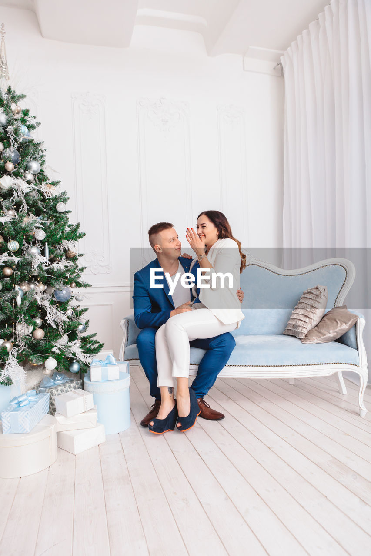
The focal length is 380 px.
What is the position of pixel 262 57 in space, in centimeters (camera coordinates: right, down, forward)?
(82, -235, 404)

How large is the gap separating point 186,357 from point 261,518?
35.1 inches

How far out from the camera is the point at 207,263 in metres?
2.30

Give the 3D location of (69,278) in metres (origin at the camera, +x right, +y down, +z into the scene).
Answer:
(-0.67, 0.00, 2.21)

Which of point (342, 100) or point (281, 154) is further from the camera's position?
point (281, 154)

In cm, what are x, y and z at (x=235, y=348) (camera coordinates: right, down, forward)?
(31, 43, 232)

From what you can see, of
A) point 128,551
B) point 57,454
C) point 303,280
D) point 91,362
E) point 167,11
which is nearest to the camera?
point 128,551

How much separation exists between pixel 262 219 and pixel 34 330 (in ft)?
9.37

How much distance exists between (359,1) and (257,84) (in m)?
1.33

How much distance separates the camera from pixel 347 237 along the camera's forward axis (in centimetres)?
315

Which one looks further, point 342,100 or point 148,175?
point 148,175

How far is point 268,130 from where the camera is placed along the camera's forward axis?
4160mm

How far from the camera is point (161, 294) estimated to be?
251 cm

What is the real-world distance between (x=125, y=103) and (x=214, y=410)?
300cm

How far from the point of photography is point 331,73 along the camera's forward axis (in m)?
3.32

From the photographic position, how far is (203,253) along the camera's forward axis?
2.32 m

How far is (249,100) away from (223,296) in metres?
2.79

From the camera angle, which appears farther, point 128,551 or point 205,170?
point 205,170

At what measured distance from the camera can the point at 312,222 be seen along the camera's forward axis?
3637 mm

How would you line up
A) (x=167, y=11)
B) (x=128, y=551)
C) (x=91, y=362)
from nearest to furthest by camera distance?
(x=128, y=551) → (x=91, y=362) → (x=167, y=11)

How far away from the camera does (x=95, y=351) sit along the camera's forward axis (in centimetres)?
229

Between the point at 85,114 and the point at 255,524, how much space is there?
11.6ft

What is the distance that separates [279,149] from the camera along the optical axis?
4.19 m
